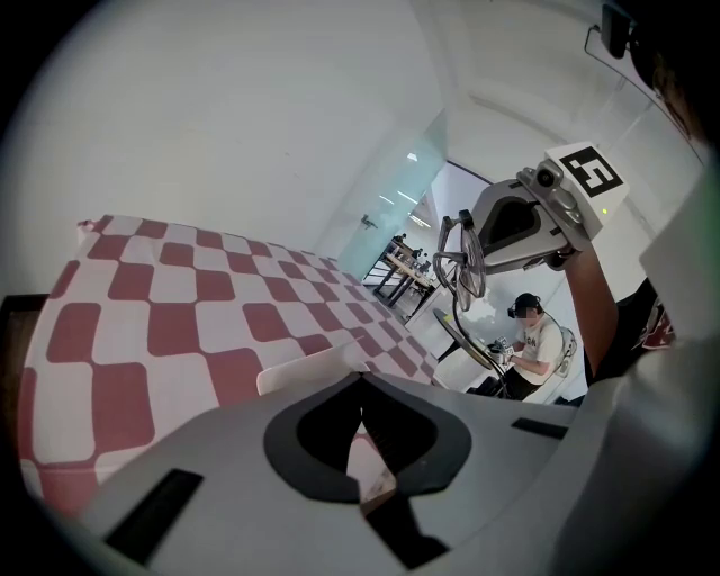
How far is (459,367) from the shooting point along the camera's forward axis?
1913mm

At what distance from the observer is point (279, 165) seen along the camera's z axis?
31.25 inches

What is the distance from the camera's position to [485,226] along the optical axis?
130 millimetres

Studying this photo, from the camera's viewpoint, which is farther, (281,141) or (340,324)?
(281,141)

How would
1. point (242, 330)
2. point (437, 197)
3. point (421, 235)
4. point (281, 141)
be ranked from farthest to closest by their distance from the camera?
point (421, 235) > point (437, 197) > point (281, 141) > point (242, 330)

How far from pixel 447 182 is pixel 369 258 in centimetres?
179.4

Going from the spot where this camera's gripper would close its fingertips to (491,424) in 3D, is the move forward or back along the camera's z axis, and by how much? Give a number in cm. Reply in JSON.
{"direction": "back", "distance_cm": 6.8}

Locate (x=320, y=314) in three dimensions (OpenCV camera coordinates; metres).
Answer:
(-0.088, 0.056, 0.370)

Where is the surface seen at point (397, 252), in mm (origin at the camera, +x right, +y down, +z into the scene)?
(765, -739, 3303)

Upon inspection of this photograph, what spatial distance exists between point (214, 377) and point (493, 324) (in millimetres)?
2520

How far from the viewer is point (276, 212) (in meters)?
0.988

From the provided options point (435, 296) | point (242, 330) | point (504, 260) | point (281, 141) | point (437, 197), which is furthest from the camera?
point (437, 197)

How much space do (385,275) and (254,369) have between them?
11.711 ft

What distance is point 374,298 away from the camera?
2.166 ft

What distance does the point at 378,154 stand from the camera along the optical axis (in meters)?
1.173

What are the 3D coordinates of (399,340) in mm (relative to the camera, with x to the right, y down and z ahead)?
(123, 156, 498)

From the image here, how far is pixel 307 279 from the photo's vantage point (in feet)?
1.524

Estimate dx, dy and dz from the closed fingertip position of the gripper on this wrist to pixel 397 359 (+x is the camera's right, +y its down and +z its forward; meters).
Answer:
(0.088, 0.123, 0.292)

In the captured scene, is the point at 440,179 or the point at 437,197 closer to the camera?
the point at 440,179

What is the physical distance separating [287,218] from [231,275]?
3.127 feet

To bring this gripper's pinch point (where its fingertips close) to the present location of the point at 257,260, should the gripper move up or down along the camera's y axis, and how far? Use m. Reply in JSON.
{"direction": "up", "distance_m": 0.126}

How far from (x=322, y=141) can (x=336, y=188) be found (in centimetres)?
37.2

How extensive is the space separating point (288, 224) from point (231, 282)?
3.286 ft

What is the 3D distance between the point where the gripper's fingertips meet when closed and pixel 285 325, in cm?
21.8

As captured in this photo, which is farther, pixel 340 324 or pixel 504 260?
pixel 340 324

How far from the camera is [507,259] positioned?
11.7 cm

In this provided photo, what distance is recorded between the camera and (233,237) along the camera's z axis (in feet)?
1.292
